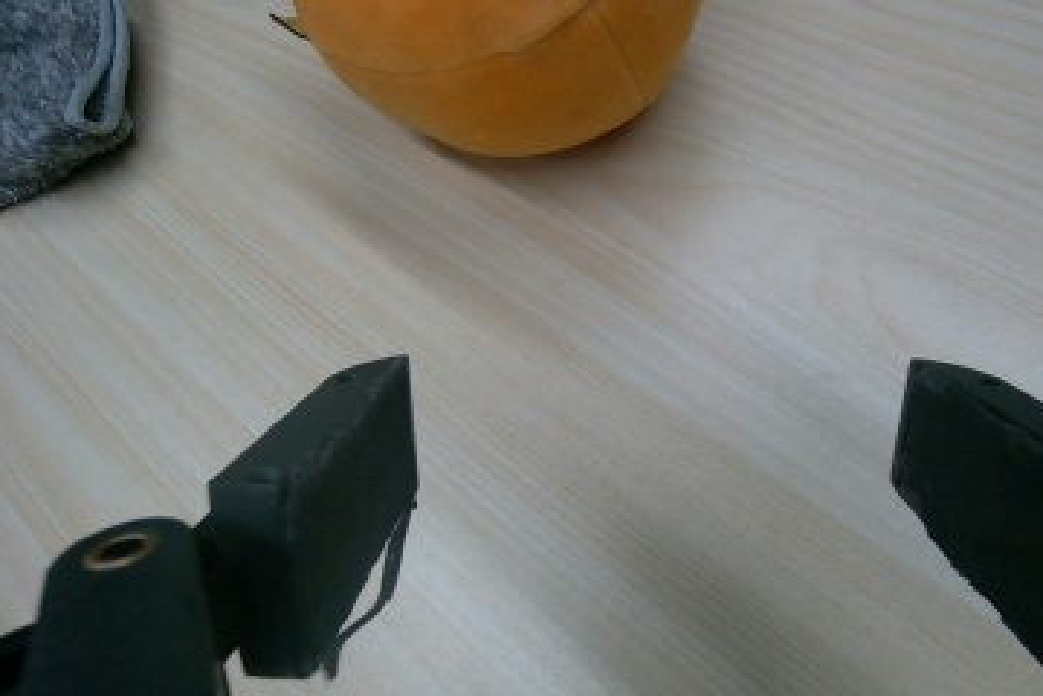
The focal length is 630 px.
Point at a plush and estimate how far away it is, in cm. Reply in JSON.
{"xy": [493, 65], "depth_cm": 15.5}
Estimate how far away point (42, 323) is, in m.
0.225
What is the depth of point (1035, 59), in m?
0.207
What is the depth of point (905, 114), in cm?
20.6
